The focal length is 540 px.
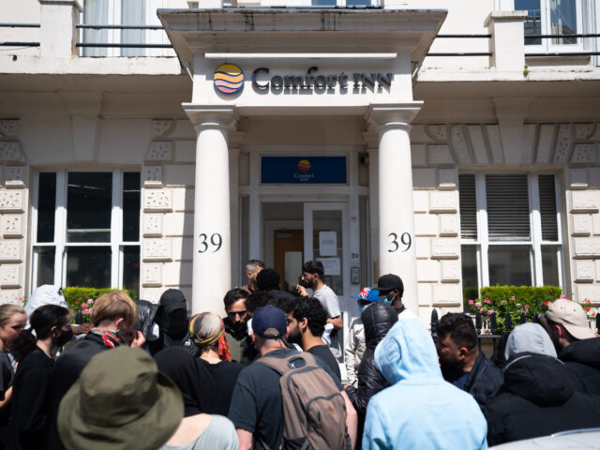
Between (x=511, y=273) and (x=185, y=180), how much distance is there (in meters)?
6.51

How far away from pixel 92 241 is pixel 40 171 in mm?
1674

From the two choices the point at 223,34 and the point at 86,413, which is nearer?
the point at 86,413

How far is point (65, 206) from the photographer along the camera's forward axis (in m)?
10.3

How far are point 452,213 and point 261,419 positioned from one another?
7.79 meters

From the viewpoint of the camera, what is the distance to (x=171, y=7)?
10.7 m

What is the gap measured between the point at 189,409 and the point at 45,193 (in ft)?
29.1

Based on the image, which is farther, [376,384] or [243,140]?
[243,140]

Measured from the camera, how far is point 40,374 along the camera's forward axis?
3.30m

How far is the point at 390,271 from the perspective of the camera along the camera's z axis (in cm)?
808

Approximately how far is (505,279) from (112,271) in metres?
7.53

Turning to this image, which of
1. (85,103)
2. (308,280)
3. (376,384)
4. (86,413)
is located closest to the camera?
(86,413)

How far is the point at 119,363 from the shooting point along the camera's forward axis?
169 cm

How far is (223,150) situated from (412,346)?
6188mm

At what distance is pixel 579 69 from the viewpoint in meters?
9.60

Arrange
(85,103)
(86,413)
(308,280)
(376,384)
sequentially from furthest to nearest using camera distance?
(85,103)
(308,280)
(376,384)
(86,413)

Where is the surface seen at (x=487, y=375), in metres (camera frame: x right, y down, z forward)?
(1.27, 1.02, 3.68)

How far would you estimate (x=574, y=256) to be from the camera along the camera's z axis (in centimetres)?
1016

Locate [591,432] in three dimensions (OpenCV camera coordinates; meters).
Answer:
(1.39, 0.99, 2.58)

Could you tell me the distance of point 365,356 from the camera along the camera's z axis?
12.8ft

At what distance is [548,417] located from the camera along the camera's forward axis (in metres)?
2.85

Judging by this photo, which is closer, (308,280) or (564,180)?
(308,280)

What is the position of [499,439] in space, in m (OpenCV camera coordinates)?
(1.06, 1.14, 2.89)
